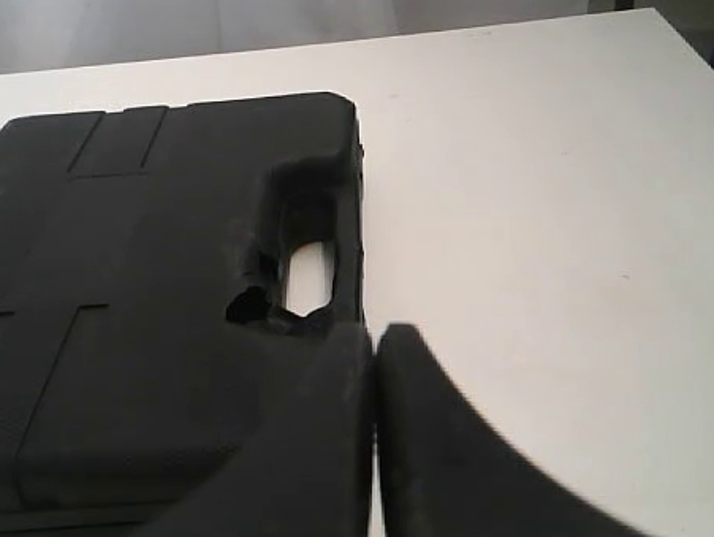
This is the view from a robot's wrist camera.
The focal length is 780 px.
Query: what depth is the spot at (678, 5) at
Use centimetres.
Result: 223.5
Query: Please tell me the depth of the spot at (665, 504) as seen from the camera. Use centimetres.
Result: 29.9
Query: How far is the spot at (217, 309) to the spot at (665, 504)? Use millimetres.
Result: 186
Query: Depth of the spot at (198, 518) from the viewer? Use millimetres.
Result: 68
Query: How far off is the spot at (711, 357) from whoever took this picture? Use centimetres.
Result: 35.2
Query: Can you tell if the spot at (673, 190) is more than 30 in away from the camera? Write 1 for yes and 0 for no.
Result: 0
